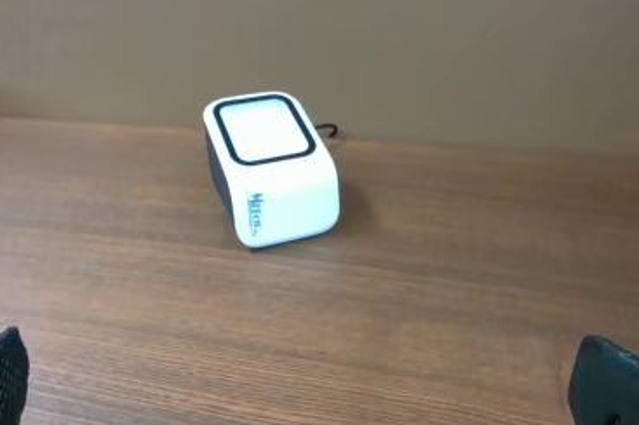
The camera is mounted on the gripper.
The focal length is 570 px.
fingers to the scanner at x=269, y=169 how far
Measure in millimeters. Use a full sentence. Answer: Distance from the claw tips to the scanner at x=269, y=169 is estimated at 348 millimeters.
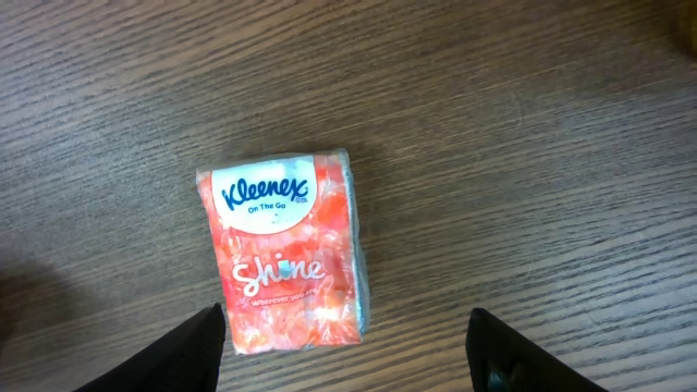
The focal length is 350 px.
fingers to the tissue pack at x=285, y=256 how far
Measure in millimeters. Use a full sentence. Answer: Distance from the claw tips to the tissue pack at x=285, y=256 is estimated at 41 millimeters.
